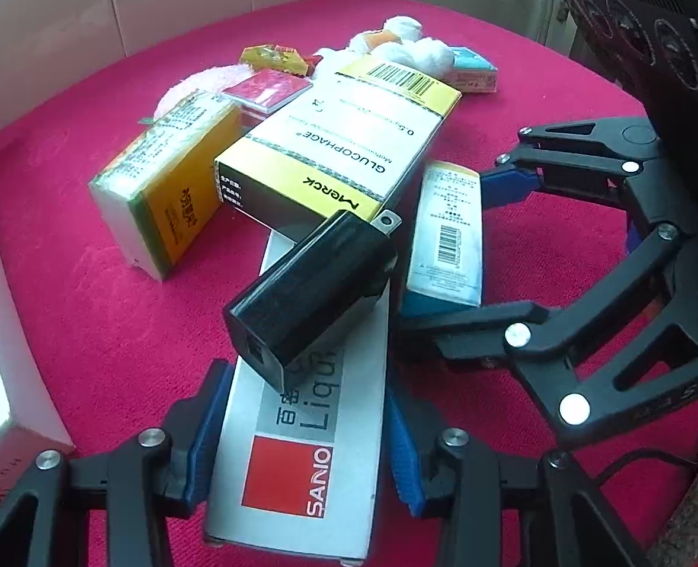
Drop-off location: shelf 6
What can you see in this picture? Several printed medicine-style boxes, a glossy black block-shaped object and some white fluffy items sit on a bright pink cloth, with black and blue gripper fingers reaching in.
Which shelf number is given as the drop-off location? The drop-off location is shelf 6.
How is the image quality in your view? Fairly clear but slightly soft
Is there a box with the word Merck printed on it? Yes, a yellow-and-white box has Merck printed on it.
How much farther from the camera is point (65, 354) than the white SANO box at (303, 458)? around 3.3 cm
